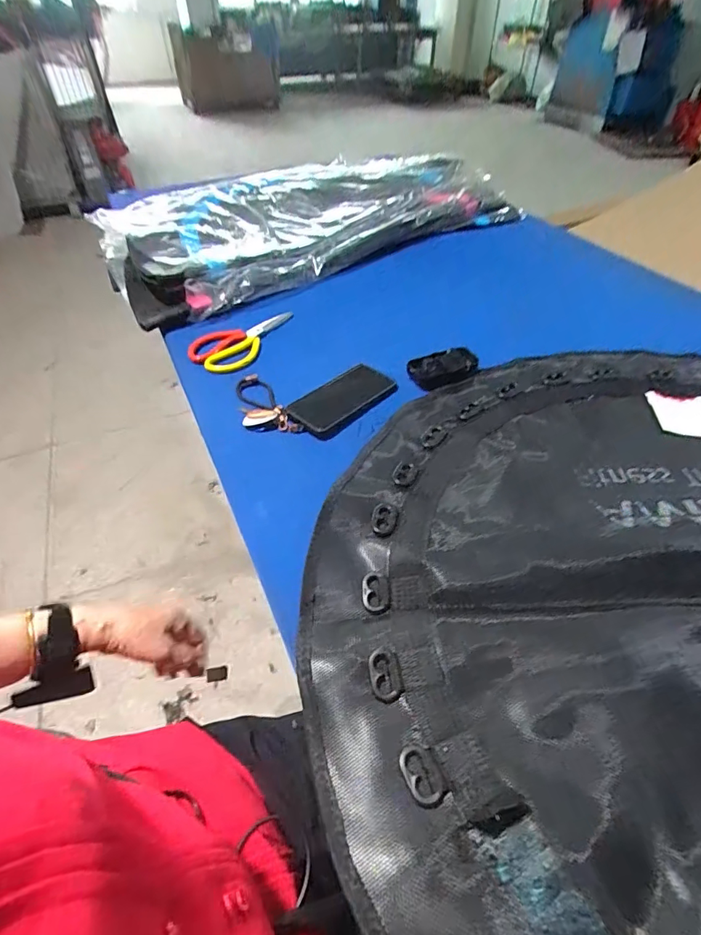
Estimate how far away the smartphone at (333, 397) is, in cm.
65.6
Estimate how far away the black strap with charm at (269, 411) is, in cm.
65.3
